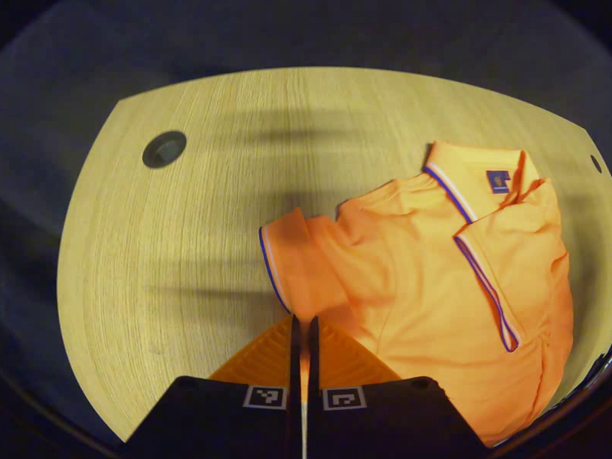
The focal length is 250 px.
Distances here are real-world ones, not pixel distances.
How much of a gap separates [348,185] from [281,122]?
0.369 feet

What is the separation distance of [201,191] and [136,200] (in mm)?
84

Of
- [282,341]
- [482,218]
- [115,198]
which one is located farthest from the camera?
[115,198]

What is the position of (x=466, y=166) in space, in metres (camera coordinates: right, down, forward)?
(0.170, -0.073, 0.212)

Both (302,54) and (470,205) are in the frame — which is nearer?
(470,205)

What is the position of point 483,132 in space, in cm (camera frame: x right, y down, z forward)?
(23.7, -14.2, 23.8)

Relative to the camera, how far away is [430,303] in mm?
175

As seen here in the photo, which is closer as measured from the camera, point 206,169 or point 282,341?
point 282,341

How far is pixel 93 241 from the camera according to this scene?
20.6 centimetres

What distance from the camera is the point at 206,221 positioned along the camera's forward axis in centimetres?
21.2

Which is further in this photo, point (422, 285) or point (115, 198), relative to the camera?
point (115, 198)

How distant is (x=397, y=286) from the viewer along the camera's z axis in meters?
0.179

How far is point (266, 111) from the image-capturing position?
0.825ft

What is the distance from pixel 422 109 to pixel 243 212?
259mm

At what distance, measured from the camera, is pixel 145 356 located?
0.168 metres

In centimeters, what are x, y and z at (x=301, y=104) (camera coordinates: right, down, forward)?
(-0.5, -16.6, 25.4)

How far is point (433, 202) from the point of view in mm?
206

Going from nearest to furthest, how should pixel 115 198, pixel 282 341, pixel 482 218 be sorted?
1. pixel 282 341
2. pixel 482 218
3. pixel 115 198

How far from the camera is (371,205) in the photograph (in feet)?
0.670

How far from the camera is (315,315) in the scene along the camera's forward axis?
0.149 meters

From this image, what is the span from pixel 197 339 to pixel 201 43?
0.386 m

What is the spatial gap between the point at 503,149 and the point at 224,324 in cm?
38.1

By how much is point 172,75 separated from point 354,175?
323 mm
